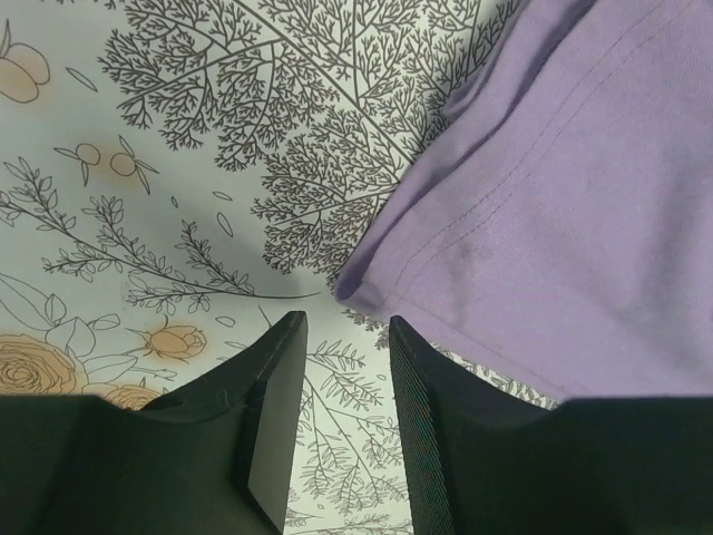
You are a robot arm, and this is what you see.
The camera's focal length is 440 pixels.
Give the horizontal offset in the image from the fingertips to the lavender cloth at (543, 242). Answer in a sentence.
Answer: The side offset from the fingertips to the lavender cloth at (543, 242) works out to 73mm to the right.
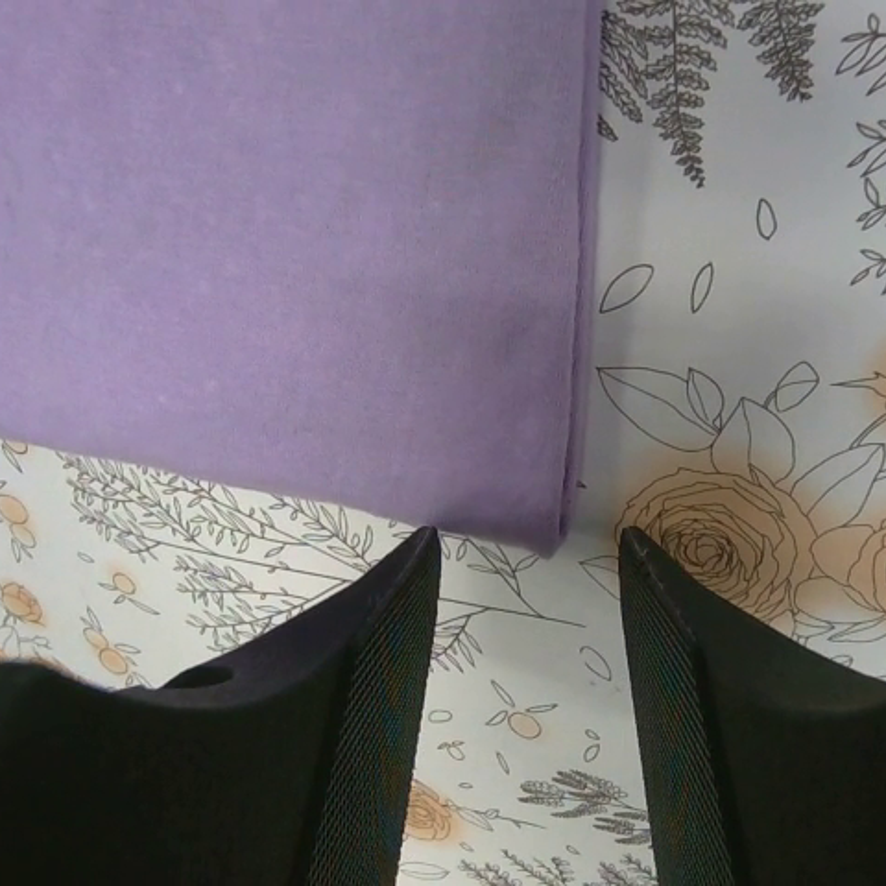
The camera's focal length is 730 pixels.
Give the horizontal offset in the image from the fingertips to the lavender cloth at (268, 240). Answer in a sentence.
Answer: The side offset from the fingertips to the lavender cloth at (268, 240) works out to 52mm to the left.
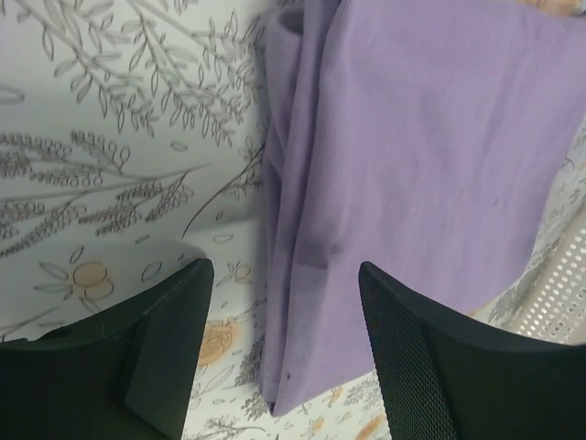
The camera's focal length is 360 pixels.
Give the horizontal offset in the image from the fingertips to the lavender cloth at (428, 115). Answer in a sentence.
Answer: The side offset from the fingertips to the lavender cloth at (428, 115) works out to 60mm to the right.
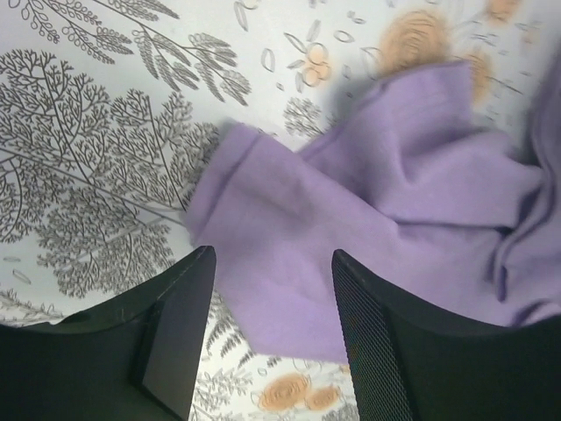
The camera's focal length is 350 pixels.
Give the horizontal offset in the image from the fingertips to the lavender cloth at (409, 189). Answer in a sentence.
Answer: The side offset from the fingertips to the lavender cloth at (409, 189) works out to 67mm to the right.
